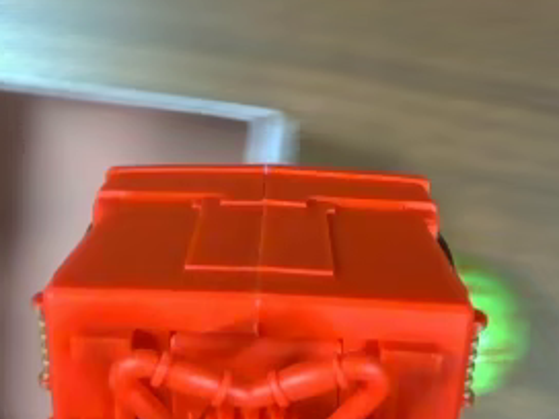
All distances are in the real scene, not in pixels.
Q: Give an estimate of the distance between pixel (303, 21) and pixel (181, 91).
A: approx. 7.2cm
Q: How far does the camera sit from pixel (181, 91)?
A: approx. 34.9cm
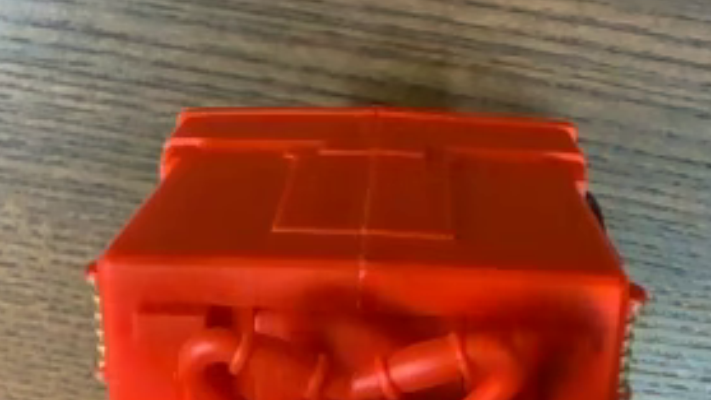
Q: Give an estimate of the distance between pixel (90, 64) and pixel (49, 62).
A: approx. 0.7cm
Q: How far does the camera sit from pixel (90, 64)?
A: approx. 13.3cm
